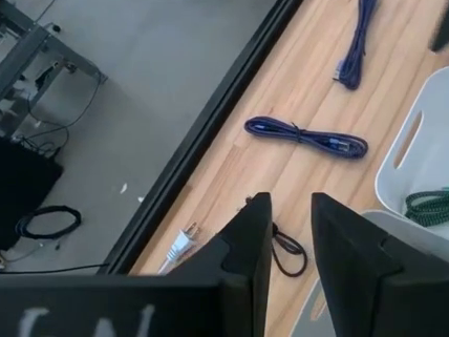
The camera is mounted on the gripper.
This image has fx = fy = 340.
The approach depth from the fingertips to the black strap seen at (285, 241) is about 214 mm.
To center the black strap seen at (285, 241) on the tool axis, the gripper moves 15 mm to the right and 161 mm down.
